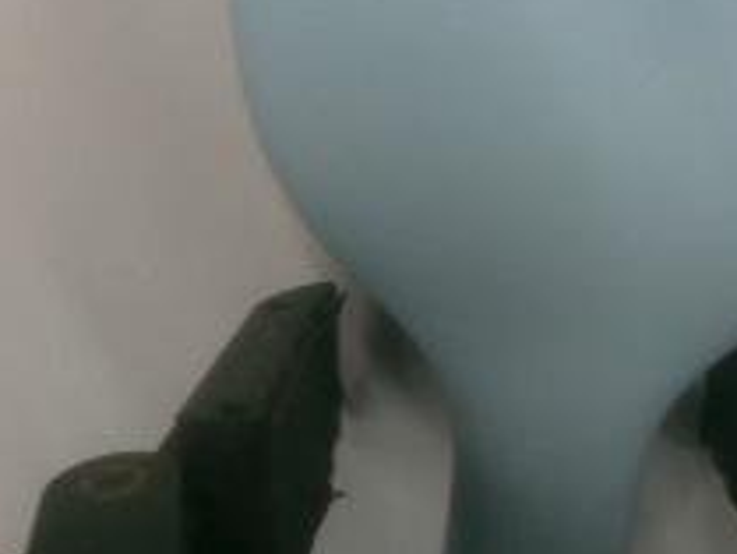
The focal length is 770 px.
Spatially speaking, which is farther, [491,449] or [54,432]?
[54,432]

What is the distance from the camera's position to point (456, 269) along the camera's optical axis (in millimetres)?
77

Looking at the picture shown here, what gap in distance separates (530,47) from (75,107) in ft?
0.253

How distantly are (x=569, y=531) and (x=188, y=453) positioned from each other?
40mm

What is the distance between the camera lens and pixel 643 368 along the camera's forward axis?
0.250 ft

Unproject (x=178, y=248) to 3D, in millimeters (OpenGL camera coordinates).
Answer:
(-28, 4, -120)

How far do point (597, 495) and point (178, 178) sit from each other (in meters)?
0.076

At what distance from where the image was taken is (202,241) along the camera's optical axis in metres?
0.119

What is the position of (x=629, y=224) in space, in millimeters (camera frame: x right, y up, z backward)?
(25, 5, -73)

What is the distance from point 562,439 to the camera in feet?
0.257

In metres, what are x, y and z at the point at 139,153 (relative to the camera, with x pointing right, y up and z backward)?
(-0.034, 0.018, -0.119)

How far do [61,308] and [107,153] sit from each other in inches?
1.00

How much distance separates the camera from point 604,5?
0.069 meters

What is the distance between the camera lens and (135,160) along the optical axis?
0.392 ft

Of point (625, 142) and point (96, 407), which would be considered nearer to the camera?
point (625, 142)

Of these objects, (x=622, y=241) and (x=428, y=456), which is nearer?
(x=622, y=241)

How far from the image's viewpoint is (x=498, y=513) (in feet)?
0.266

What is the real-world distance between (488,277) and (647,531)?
60 mm

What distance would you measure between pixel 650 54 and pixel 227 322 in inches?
2.95

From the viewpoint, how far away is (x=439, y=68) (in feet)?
0.238

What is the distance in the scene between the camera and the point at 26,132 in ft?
0.402
